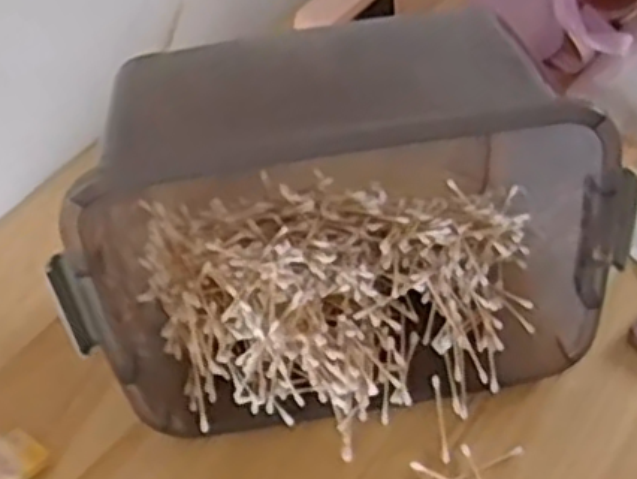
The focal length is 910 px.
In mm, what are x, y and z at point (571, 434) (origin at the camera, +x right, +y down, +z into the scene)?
(201, 155, 699)

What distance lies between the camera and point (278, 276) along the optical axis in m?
0.737

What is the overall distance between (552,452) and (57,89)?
58.6 cm

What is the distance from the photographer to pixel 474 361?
0.728 meters

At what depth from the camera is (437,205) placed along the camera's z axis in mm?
810

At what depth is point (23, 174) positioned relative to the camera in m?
0.887

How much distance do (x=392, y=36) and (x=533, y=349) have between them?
0.892 ft

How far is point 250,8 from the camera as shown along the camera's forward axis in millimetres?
1129

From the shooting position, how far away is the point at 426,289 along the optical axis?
768 millimetres

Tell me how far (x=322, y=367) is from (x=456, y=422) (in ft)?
0.378

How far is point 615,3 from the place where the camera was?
110.9 cm

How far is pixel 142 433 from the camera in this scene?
0.711 m

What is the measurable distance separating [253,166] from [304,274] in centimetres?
17.3

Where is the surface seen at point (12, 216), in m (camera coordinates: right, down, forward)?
(-0.292, -0.019, 0.901)

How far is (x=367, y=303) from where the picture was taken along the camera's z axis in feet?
2.447

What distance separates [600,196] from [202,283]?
31.8 centimetres

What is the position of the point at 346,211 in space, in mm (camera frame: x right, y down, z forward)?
(25, -22, 800)
